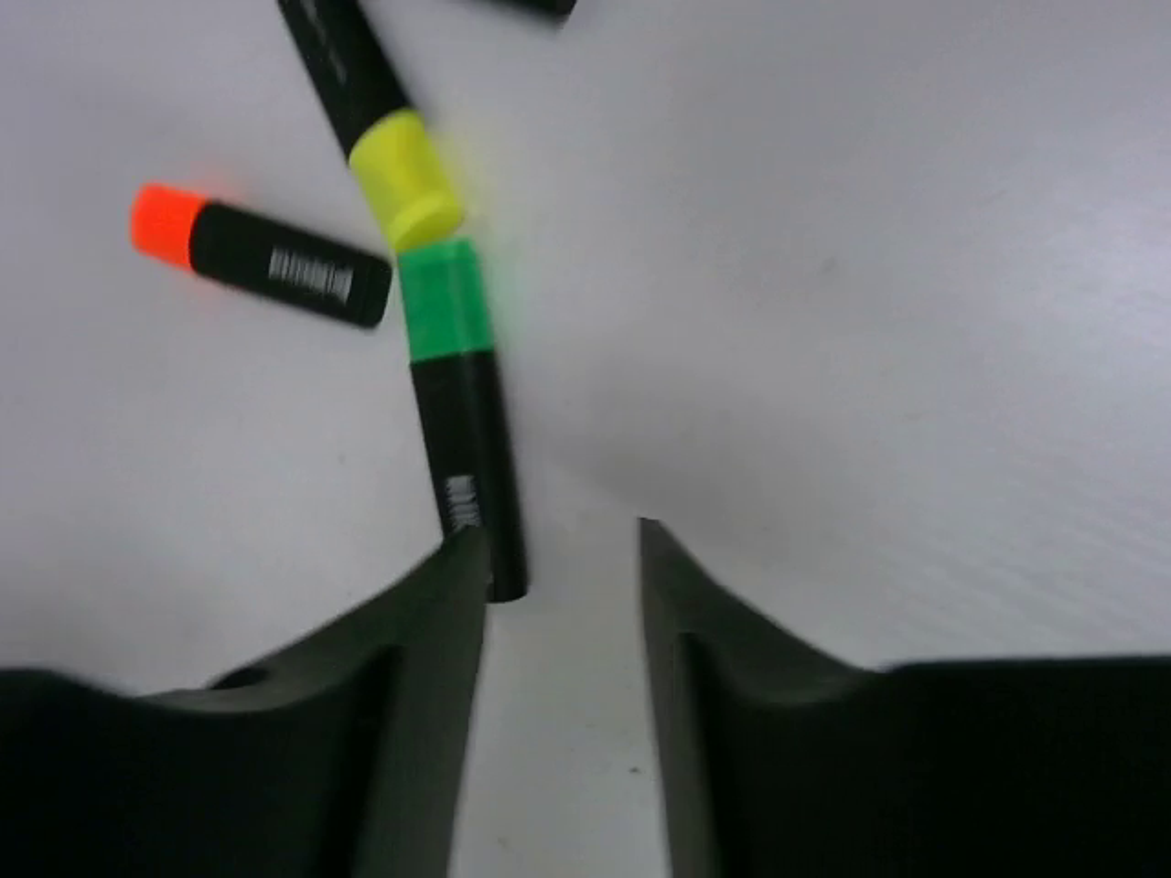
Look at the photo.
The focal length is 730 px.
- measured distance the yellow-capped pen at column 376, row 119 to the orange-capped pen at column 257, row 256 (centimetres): 6
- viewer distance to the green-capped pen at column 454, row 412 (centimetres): 20
